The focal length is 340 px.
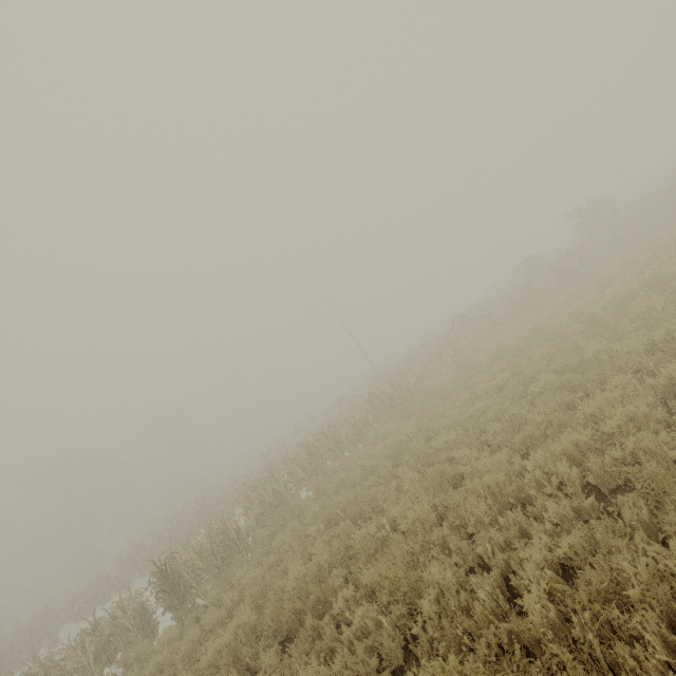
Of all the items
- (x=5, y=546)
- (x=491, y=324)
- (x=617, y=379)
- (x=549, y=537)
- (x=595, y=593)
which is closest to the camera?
(x=595, y=593)

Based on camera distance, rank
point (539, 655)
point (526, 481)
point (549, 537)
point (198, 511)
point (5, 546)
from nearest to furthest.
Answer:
1. point (539, 655)
2. point (549, 537)
3. point (526, 481)
4. point (198, 511)
5. point (5, 546)

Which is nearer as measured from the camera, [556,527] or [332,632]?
[556,527]

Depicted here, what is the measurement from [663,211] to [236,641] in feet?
86.4

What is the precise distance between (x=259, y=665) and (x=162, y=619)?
10614mm

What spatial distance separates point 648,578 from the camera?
2852 mm

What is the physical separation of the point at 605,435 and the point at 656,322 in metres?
3.35

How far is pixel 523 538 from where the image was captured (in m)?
4.68

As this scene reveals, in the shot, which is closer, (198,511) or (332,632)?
(332,632)

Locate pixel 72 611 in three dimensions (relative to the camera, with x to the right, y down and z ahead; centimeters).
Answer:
(-1622, 1667, 2064)

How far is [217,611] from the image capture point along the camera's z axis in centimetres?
772

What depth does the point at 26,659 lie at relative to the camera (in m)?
17.3

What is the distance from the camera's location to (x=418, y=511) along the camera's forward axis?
5.80 meters

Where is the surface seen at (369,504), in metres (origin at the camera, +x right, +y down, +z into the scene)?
(0.77, 4.12, 8.38)

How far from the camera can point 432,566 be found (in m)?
4.48

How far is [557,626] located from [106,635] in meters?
13.3

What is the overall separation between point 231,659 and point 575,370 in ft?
29.7

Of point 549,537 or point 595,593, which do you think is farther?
point 549,537

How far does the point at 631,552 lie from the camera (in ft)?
10.7

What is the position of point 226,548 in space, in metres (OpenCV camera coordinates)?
(-3.76, 7.12, 11.41)

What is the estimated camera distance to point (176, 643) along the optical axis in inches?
306
